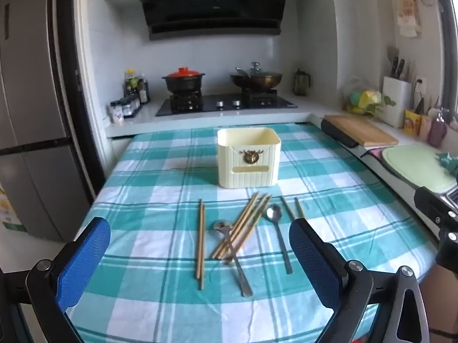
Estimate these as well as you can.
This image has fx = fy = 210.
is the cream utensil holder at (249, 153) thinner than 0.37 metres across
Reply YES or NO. YES
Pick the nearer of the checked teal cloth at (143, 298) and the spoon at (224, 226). In this photo, of the checked teal cloth at (143, 298) and the spoon at (224, 226), the one closer to the camera is the checked teal cloth.
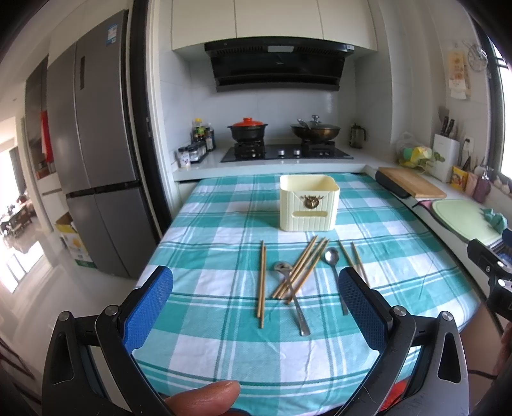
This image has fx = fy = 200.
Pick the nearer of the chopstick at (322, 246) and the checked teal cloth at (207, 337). In this photo, of the chopstick at (322, 246) and the checked teal cloth at (207, 337), the one closer to the camera is the checked teal cloth.
